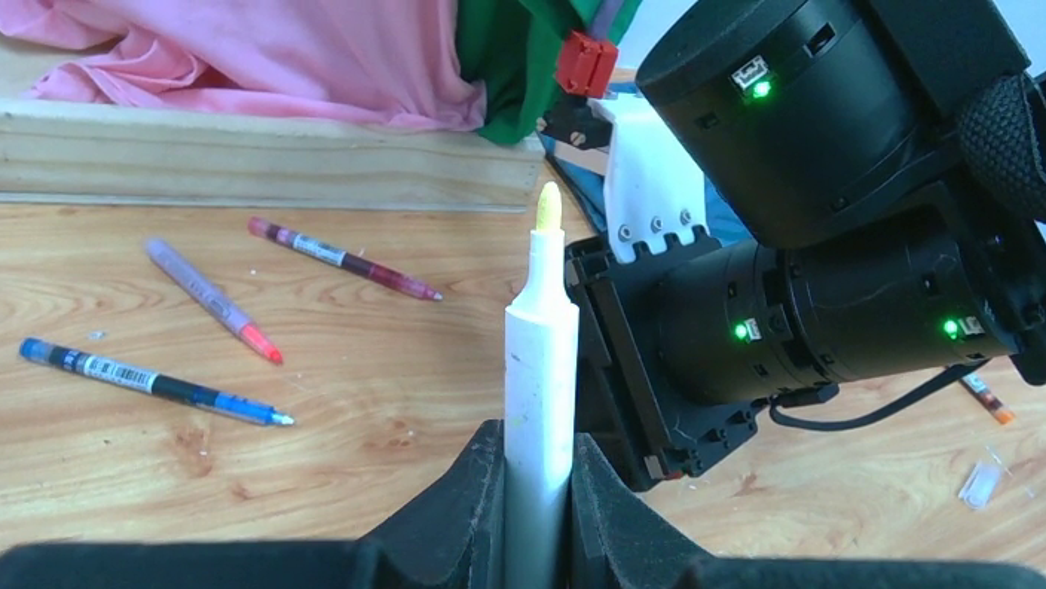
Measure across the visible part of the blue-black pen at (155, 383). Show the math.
Physical size ≈ 12.1 cm
Edge pixels: (22, 346), (294, 422)
Apparent size = √((294 − 22)² + (422 − 346)²) = 282 px
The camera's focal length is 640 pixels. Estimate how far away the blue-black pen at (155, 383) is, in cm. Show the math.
Distance from the camera = focal length × physical size / apparent size = 640 × 12.1 / 282 = 27.5 cm
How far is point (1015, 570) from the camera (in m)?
0.035
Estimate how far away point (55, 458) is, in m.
0.259
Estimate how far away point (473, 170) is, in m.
0.427
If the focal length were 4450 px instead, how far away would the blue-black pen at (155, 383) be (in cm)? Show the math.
Distance from the camera = focal length × physical size / apparent size = 4450 × 12.1 / 282 = 190.9 cm
